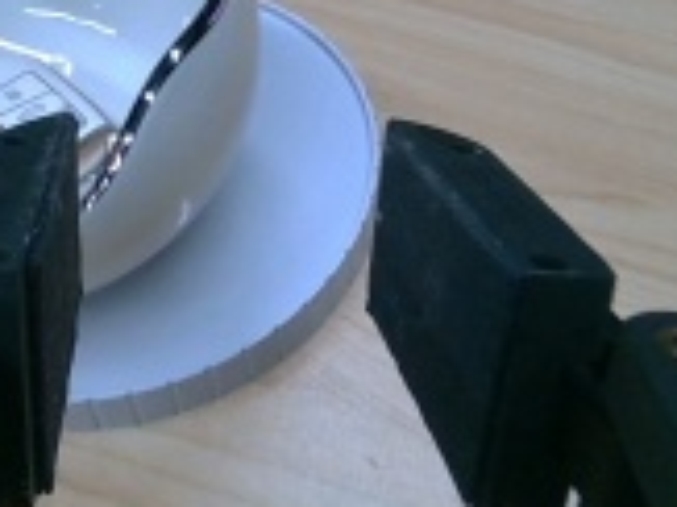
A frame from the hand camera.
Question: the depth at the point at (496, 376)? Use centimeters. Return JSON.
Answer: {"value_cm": 8.3}

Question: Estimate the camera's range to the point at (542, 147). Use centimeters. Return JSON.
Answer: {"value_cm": 28.6}

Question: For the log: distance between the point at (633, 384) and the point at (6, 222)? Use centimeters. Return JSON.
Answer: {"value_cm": 5.3}

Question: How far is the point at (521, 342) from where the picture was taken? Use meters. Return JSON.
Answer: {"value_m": 0.081}

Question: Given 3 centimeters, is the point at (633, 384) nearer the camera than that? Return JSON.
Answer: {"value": false}

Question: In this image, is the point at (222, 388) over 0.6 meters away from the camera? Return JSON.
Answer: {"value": false}

